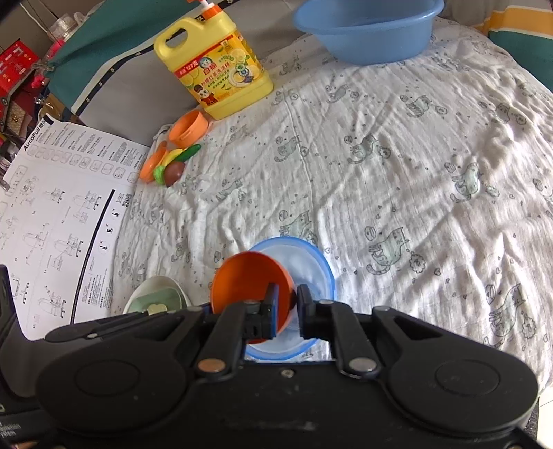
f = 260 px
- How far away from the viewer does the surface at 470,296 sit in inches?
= 6.4
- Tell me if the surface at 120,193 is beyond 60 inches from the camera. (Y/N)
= N.
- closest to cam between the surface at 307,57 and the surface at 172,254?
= surface at 172,254
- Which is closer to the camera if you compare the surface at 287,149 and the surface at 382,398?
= surface at 382,398
